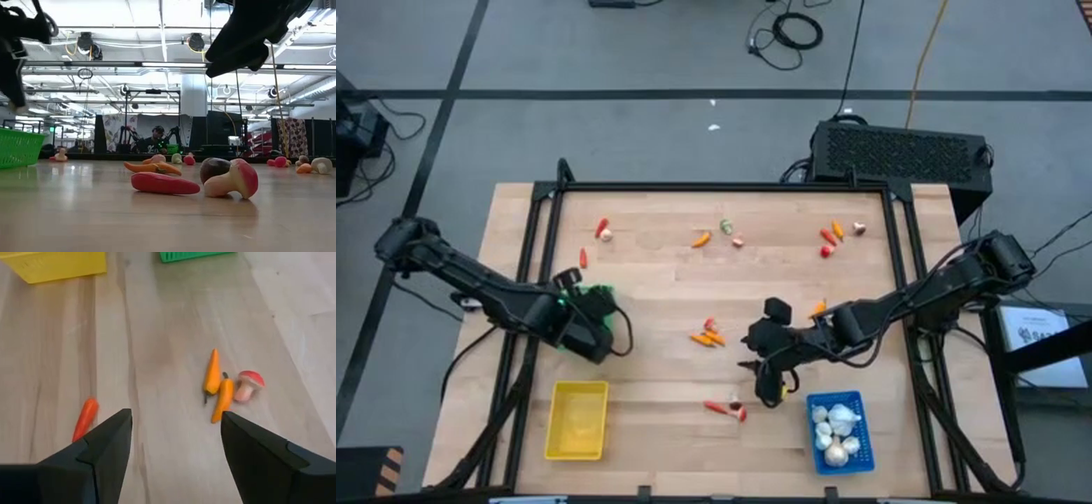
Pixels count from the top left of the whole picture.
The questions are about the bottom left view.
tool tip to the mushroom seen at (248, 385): 15.6 centimeters
